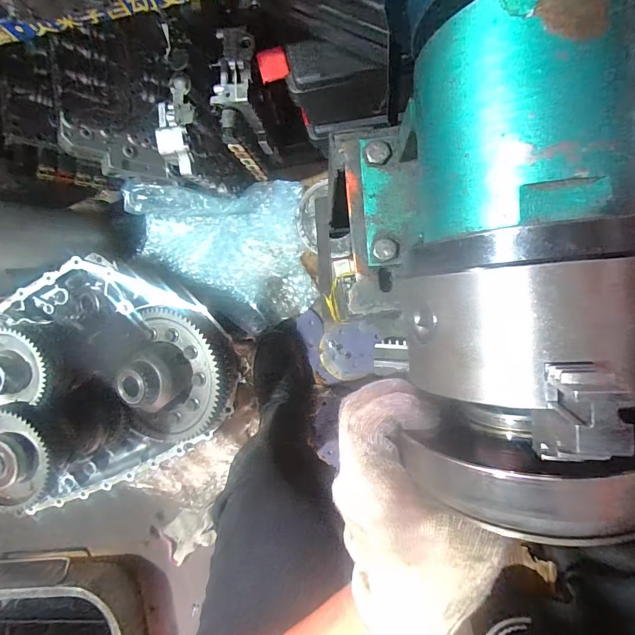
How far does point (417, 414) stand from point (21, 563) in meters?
1.185

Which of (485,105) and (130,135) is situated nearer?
(485,105)

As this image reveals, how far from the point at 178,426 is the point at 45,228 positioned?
52.7 cm

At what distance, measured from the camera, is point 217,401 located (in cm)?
57.8

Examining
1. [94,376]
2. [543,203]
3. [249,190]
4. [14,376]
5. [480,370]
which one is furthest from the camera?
[249,190]

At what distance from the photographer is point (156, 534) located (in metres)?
0.862

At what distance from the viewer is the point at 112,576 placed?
79.9 cm

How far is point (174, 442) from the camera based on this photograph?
61.0 centimetres

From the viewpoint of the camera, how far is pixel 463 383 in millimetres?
186

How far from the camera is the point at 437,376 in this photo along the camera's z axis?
19.2 cm

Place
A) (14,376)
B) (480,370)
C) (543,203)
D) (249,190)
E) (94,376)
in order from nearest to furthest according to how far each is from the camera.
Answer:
(543,203), (480,370), (14,376), (94,376), (249,190)

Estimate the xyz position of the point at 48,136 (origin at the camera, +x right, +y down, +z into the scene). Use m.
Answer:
(-0.440, -0.297, 0.591)

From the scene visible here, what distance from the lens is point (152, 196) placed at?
662 millimetres

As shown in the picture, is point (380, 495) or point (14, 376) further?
point (14, 376)

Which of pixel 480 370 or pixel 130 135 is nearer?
pixel 480 370

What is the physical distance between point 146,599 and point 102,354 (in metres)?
0.665

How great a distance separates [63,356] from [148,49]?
541mm

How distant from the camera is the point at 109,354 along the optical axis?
596mm

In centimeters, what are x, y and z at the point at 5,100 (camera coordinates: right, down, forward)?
(-49.7, -34.4, 57.3)

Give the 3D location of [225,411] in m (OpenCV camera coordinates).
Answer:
(-0.156, 0.158, 0.610)

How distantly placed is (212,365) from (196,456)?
0.338 metres

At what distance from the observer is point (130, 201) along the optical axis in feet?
2.186

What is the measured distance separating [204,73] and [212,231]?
0.878 ft
